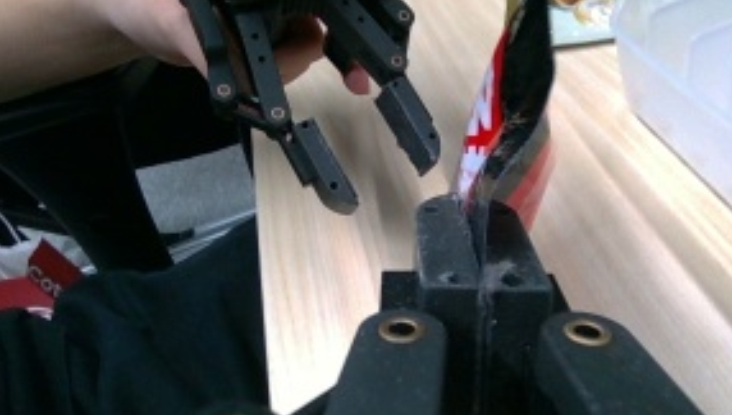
farther from camera (pixel (152, 275) vs the packet at pixel (515, 103)): pixel (152, 275)
farther from camera (pixel (508, 257) vs pixel (231, 47)): pixel (231, 47)
farther from camera (pixel (587, 370) vs pixel (582, 137)): pixel (582, 137)
viewer distance to pixel (267, 272): 28.3 cm
